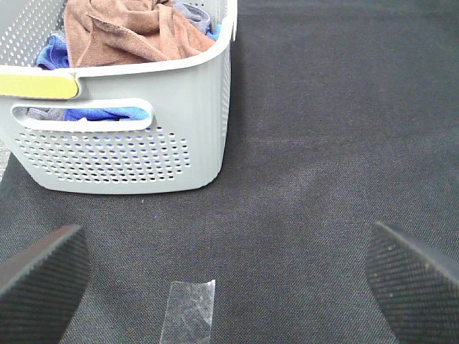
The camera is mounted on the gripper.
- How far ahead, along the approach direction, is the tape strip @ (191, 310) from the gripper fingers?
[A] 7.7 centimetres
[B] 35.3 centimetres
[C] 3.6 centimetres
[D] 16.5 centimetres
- [D]
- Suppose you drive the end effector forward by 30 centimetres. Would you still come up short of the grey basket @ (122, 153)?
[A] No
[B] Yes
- [A]
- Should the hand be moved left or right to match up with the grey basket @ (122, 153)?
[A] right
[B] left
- [B]
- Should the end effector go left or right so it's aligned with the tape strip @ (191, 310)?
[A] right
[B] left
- [B]
